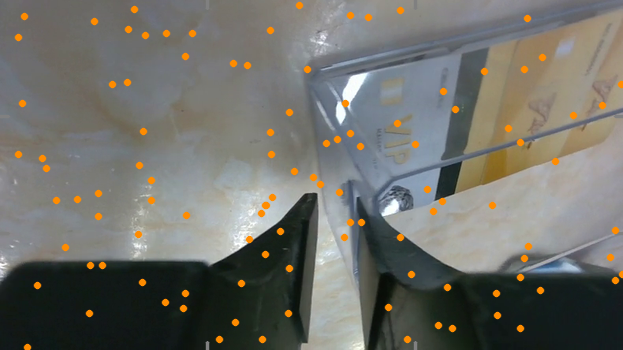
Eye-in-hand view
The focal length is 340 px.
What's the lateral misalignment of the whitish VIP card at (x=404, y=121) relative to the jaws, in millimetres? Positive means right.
32
